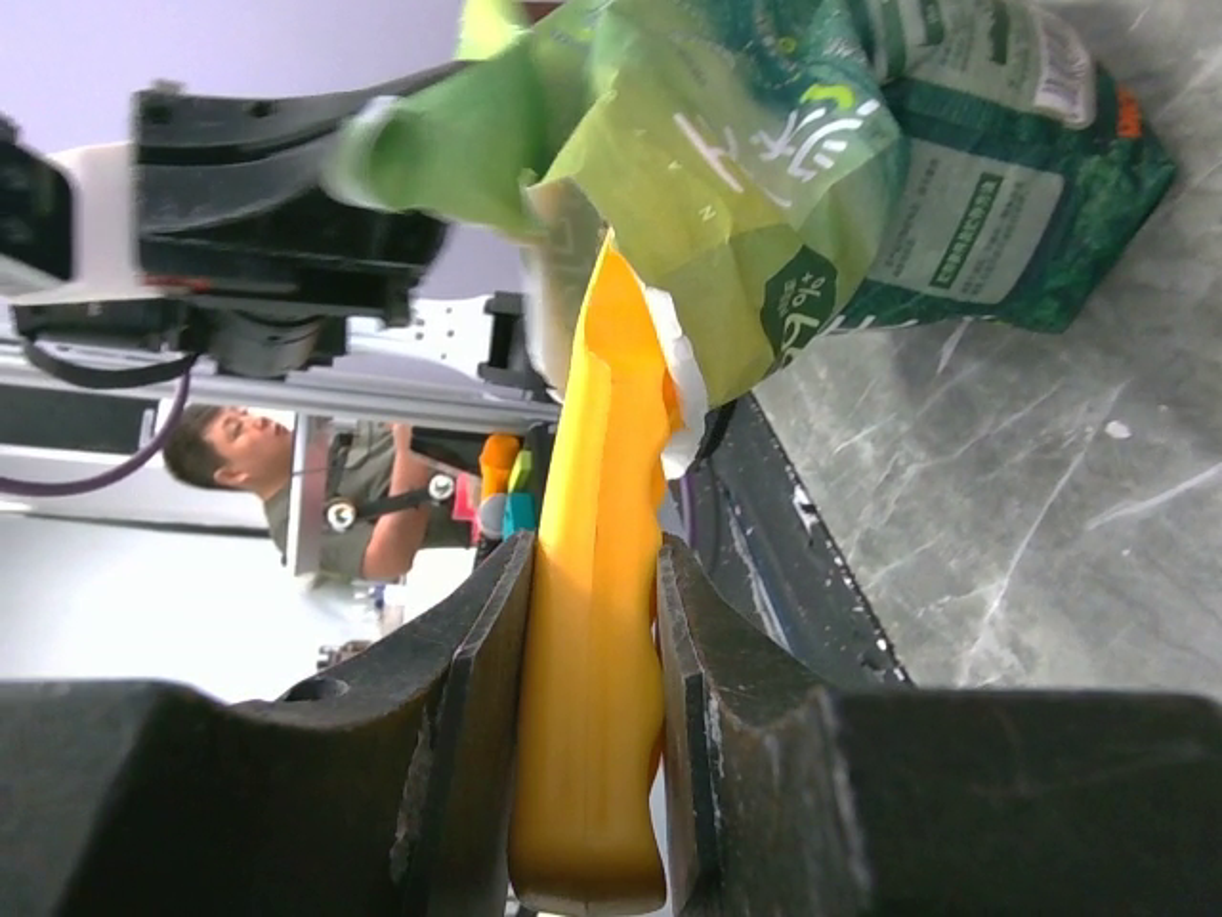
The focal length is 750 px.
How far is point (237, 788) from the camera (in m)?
0.040
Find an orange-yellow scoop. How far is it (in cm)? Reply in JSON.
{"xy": [583, 849], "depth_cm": 9.7}
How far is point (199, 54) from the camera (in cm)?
65.7
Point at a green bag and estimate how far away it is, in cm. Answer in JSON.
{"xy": [804, 167], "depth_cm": 18.3}
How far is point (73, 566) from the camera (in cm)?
281.6
